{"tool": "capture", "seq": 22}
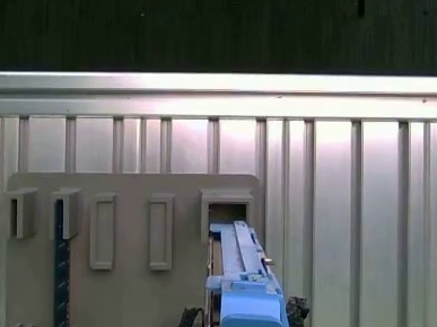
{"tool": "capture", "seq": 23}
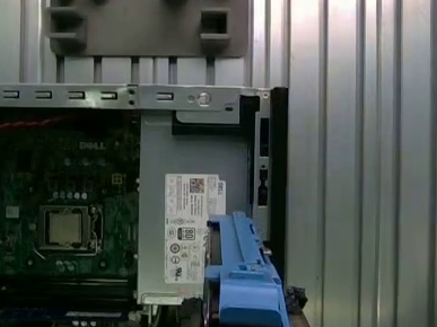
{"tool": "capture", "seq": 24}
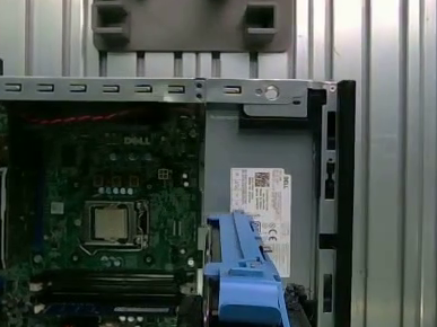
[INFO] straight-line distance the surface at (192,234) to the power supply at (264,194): 0.16 metres
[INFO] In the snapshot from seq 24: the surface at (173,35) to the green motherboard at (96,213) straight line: 0.20 metres
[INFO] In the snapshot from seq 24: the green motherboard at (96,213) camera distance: 0.45 metres
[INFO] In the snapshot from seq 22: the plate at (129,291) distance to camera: 0.37 metres
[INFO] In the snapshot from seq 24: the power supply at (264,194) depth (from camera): 0.32 metres
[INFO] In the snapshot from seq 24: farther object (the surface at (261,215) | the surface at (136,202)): The surface at (136,202)
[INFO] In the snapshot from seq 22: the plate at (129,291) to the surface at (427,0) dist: 1.06 metres
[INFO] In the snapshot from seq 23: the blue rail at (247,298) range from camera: 0.13 metres
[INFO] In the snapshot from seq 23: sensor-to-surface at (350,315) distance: 0.48 metres
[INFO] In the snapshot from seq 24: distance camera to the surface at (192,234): 0.46 metres
